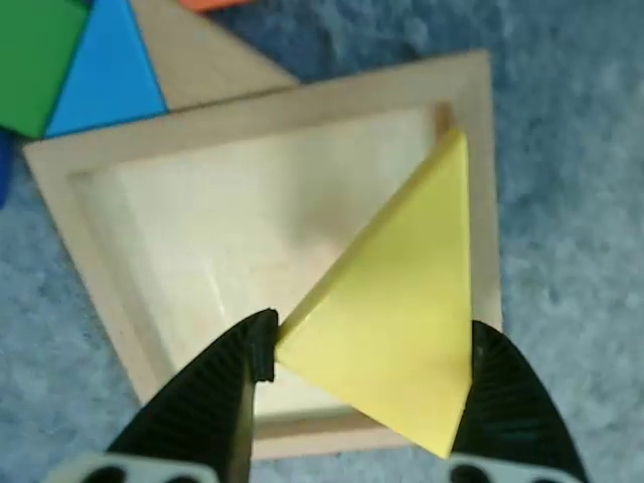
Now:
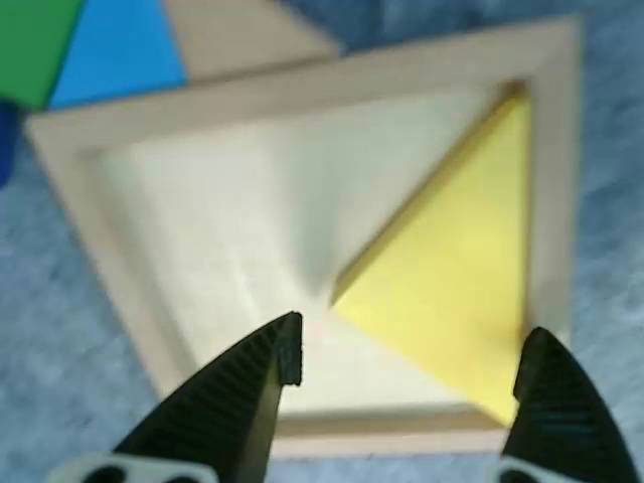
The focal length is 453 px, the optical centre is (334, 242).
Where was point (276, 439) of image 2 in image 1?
[255, 438]
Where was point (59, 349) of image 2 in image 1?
[45, 363]
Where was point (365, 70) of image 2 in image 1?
[317, 101]
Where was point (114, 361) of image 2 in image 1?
[97, 373]
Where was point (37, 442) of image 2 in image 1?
[21, 459]
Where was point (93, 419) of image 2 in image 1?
[75, 431]
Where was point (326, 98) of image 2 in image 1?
[286, 123]
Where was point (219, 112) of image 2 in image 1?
[195, 137]
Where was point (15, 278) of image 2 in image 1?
[6, 294]
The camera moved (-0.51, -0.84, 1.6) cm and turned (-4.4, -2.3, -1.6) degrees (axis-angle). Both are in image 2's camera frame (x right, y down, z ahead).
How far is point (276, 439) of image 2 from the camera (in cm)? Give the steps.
Match in image 1: (255, 438)
Lens distortion: small
Corrected for the turn = (255, 438) rotated by (4.4, 2.3, 1.6) degrees = (271, 395)
Parallax in y = 395 - 439 = -44 px
Pixels from centre = 395 - 242 = 153 px
Depth = (focal length · move down - pixels from centre · move ahead) / parallax = (453 · (-0.84) - 153 · 1.6) / (-44) = (-380.52 - 244.8) / (-44) = -625.32 / (-44) = 14.2 cm
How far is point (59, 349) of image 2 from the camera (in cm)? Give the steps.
Match in image 1: (45, 363)
Lens distortion: small
Corrected for the turn = (45, 363) rotated by (4.4, 2.3, 1.6) degrees = (72, 316)
Parallax in y = 316 - 349 = -33 px
Pixels from centre = 316 - 242 = 74 px
Depth = (focal length · move down - pixels from centre · move ahead) / parallax = (453 · (-0.84) - 74 · 1.6) / (-33) = (-380.52 - 118.4) / (-33) = -498.92 / (-33) = 15.1 cm
